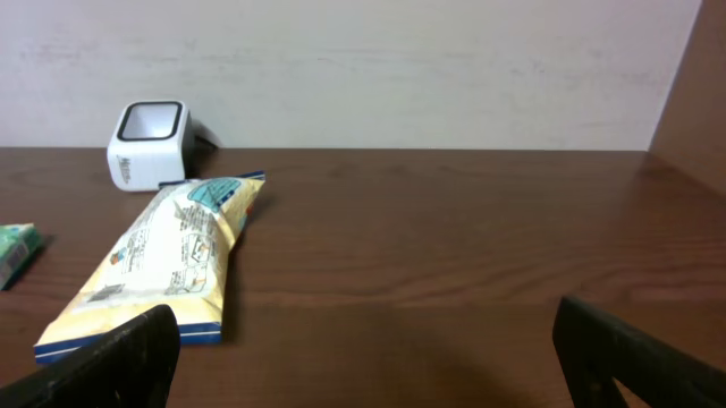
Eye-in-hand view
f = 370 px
Suppose the white printed packet at <162, 266> and a cup placed at the exact middle of the image trade positions. Which way does the cup travel, right or left?
(a) right
(b) left
-> (b) left
If I widen the canvas only on the side opposite where the green packet at <18, 236> lies relative to the gripper, do I extend the right or left edge?
(a) left
(b) right
-> (b) right
In pixel coordinates, is x of the white printed packet at <162, 266> minus x of the green packet at <18, 236> negative or positive?
(a) positive
(b) negative
-> (a) positive
